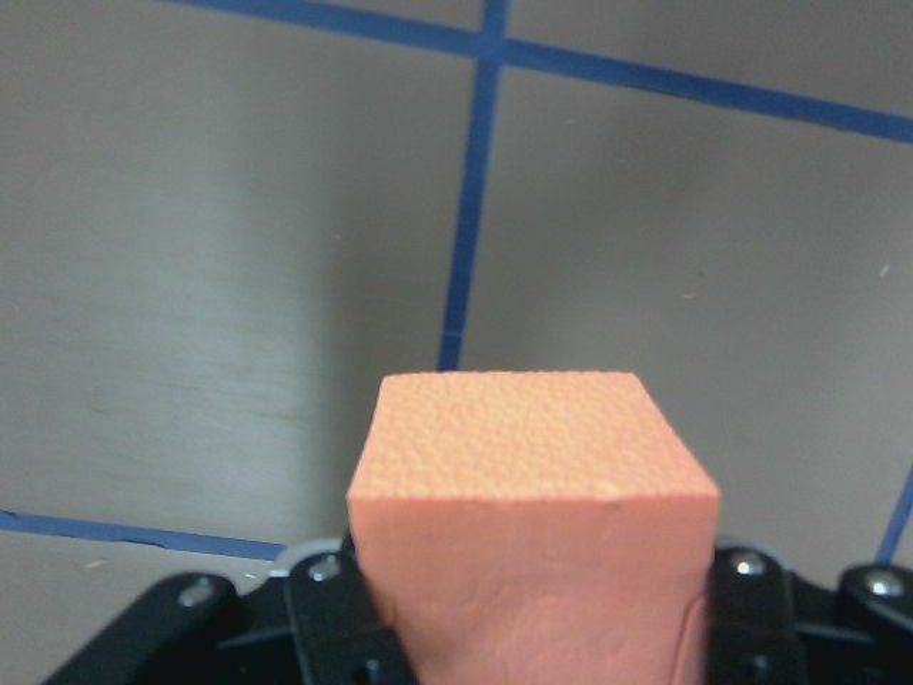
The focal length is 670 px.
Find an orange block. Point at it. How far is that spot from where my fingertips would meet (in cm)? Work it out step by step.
Where the fingertips would meet: pixel (516, 502), depth ≈ 15.9 cm
Orange block: pixel (534, 514), depth ≈ 10.9 cm
Ahead = object depth - fingertip depth = 10.9 - 15.9 = -5.0 cm
Right of the fingertips ≈ -0.1 cm
Down from the fingertips ≈ -1.0 cm
Distance = sqrt(ahead^2 + right^2 + down^2) = sqrt((-5.0)^2 + (-0.1)^2 + (-1.0)^2) = 5.1 cm
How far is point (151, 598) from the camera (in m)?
0.100
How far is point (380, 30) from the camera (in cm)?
25.5
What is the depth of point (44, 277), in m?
0.275
